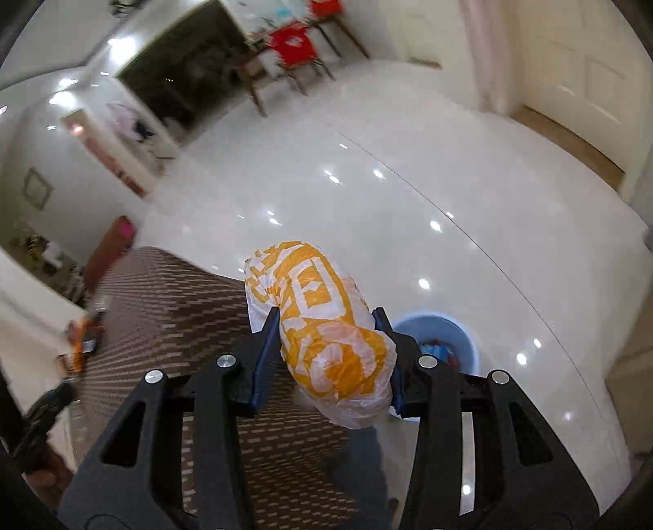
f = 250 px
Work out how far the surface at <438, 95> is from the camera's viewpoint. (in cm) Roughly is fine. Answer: The distance between the lens and the surface at <438, 95> is 139 centimeters.
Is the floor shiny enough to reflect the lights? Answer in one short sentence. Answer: Yes, the floor shows bright reflections of the lights.
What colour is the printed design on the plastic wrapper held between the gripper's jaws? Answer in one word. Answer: Orange
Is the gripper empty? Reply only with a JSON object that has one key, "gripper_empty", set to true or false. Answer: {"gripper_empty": false}
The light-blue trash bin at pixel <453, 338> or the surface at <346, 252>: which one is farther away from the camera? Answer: Between the light-blue trash bin at pixel <453, 338> and the surface at <346, 252>, the more distant from the lens is the surface at <346, 252>.
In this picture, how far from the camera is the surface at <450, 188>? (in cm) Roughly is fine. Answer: In this image, the depth of the surface at <450, 188> is roughly 98 centimeters.
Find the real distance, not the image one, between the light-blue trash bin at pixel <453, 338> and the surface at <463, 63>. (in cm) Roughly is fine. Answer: The straight-line distance between the light-blue trash bin at pixel <453, 338> and the surface at <463, 63> is 139 centimeters.
